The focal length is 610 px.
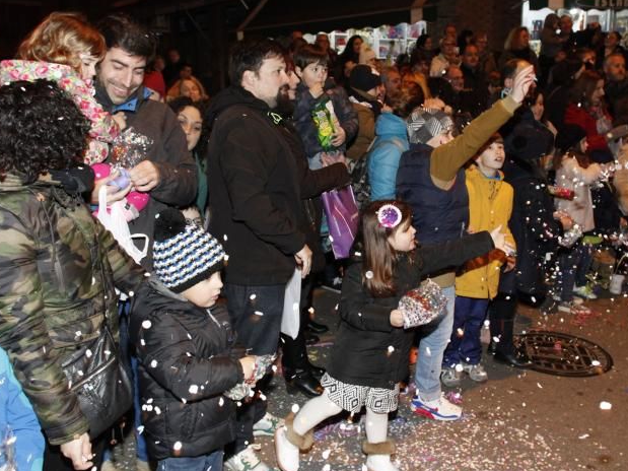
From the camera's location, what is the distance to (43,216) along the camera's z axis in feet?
7.17

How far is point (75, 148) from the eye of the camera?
7.38 ft

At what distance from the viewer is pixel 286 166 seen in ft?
11.9

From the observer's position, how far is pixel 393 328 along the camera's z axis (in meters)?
3.32

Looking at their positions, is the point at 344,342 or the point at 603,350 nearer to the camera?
the point at 344,342

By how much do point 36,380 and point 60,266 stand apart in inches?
15.7

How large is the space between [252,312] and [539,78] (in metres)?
7.68

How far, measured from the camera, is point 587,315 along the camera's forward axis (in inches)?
232

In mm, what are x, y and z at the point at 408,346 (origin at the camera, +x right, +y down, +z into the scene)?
(542, 635, 3507)

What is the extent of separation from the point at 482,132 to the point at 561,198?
2.26 meters

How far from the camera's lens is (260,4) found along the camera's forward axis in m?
16.7

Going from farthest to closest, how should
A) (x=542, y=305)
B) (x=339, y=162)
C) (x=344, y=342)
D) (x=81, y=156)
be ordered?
1. (x=542, y=305)
2. (x=339, y=162)
3. (x=344, y=342)
4. (x=81, y=156)

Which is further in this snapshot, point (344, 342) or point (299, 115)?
point (299, 115)

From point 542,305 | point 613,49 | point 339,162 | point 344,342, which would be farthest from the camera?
point 613,49

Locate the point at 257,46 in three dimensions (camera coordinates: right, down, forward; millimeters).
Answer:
(-339, -1134, 3628)

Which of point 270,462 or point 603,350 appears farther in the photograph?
point 603,350

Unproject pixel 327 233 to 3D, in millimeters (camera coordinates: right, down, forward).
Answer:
(111, -15, 5029)

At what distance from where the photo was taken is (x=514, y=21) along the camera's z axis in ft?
41.1

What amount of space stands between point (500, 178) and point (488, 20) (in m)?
9.08

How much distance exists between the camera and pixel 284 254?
3.70m

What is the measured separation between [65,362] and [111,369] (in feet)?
0.65

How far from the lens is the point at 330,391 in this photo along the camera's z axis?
3.53 metres

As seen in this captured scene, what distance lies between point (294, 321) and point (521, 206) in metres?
2.08
